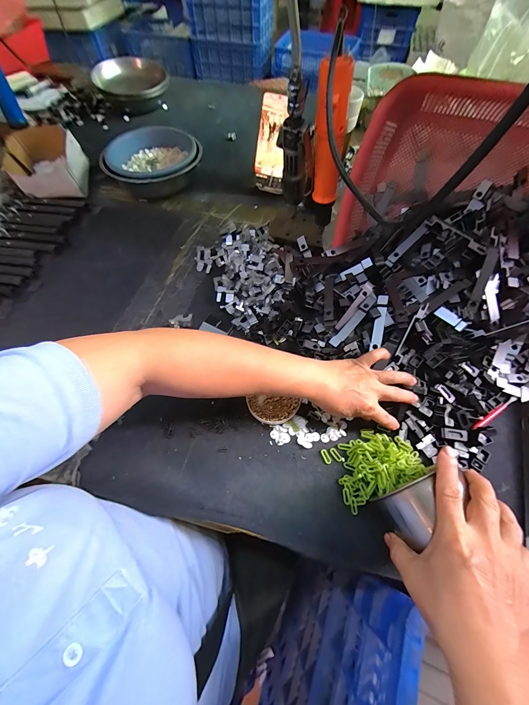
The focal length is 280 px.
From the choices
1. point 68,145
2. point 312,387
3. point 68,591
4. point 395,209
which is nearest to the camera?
point 68,591

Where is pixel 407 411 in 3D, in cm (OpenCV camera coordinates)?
(19.7, 8.2, 38.7)

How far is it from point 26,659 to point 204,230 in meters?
0.63

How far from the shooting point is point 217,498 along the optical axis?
34.1 cm

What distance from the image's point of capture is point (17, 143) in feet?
2.17

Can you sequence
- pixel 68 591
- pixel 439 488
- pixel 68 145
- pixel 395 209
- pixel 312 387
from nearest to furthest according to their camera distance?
pixel 68 591 < pixel 439 488 < pixel 312 387 < pixel 395 209 < pixel 68 145

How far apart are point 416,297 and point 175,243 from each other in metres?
0.47

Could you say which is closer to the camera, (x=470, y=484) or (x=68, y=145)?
(x=470, y=484)

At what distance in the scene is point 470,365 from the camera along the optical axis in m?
0.41

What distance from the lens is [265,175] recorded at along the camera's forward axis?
25.85 inches

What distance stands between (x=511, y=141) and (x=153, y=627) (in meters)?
0.71

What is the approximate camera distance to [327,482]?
0.35 m

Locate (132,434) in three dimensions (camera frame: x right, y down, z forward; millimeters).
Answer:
(-177, 111, 378)

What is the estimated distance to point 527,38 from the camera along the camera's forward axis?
68.3 cm

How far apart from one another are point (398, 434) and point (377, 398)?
0.07m

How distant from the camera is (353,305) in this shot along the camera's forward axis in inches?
17.39

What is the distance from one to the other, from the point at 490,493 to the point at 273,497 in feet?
0.71

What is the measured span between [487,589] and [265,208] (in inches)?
26.91

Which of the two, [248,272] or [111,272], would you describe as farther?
[111,272]

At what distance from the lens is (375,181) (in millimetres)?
500

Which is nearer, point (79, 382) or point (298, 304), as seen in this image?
point (79, 382)

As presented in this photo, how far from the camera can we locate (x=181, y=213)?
63.2 centimetres

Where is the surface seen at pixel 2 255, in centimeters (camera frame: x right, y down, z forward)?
(-51.1, -18.9, 54.7)
